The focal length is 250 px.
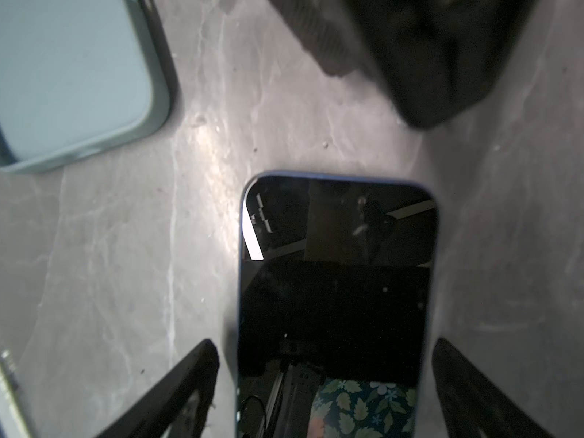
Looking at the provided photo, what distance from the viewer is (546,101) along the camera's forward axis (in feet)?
0.257

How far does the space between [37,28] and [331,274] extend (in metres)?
0.138

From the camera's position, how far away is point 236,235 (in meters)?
0.101

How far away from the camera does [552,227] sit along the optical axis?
8.3 centimetres

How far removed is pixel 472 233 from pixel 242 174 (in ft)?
0.300

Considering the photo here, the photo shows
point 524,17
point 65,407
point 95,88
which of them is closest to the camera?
point 524,17

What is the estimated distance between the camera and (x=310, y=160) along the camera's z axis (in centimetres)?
9.3

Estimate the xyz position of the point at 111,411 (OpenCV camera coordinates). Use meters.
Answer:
(-0.077, 0.078, 0.119)

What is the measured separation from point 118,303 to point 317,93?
11.4 centimetres

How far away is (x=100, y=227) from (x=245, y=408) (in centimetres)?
9.2

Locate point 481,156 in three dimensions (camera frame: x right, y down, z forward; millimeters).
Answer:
(71, -22, 84)

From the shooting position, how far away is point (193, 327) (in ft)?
0.357

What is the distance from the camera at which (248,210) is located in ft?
0.322

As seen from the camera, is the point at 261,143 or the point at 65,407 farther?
the point at 65,407

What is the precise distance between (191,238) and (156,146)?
36 mm

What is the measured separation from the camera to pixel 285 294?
3.93 inches

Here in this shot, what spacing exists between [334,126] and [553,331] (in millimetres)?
116

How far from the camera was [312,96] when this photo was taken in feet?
0.296

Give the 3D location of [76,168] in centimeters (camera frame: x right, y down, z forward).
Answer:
(-8.4, -1.9, 10.7)

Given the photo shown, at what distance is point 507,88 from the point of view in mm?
80

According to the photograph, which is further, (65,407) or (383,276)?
(65,407)

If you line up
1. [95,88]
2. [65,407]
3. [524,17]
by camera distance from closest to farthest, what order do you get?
[524,17], [95,88], [65,407]

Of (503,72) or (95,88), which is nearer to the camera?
(503,72)
